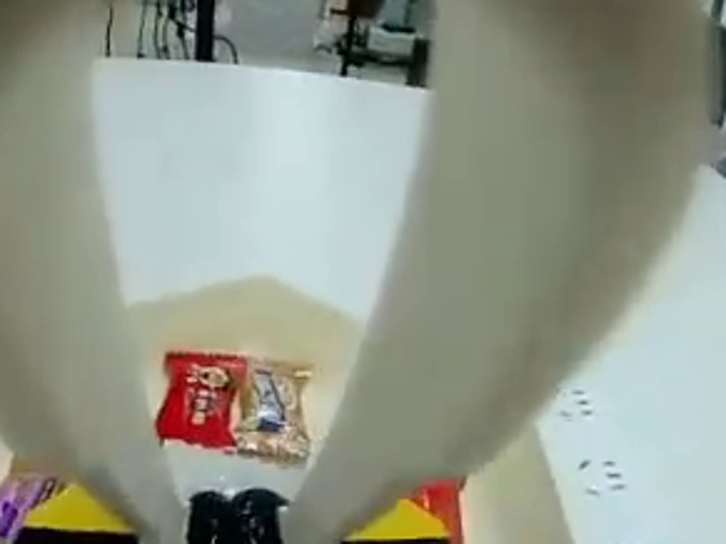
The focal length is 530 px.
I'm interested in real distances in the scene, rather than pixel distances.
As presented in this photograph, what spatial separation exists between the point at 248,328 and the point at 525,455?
0.116 m

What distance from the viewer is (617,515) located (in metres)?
0.184

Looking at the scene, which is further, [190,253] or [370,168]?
[370,168]

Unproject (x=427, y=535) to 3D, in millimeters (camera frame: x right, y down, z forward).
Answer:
(15, 49, 90)

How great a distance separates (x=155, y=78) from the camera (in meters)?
0.530

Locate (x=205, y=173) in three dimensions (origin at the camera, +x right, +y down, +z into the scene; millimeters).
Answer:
(-109, -69, 352)

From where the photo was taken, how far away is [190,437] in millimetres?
155

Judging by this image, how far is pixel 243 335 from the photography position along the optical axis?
20.2 centimetres

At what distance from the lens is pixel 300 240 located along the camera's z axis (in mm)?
305

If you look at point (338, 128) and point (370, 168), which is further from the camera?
point (338, 128)

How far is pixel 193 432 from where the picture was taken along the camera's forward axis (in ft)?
0.515

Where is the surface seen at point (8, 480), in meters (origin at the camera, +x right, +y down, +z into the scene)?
(-0.096, 0.062, 0.116)

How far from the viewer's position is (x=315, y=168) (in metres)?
0.396

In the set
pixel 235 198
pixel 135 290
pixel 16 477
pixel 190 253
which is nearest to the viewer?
pixel 16 477

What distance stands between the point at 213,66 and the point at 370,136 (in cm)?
26.9

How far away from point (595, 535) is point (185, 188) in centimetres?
30.4

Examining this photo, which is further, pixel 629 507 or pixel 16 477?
pixel 629 507

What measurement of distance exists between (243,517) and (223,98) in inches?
18.45

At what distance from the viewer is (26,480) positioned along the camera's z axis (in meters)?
0.118

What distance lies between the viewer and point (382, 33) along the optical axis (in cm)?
350.7

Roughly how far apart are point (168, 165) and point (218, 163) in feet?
0.123

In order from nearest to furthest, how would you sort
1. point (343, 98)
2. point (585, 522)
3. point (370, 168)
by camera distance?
point (585, 522) → point (370, 168) → point (343, 98)

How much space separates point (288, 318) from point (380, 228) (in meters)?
0.142
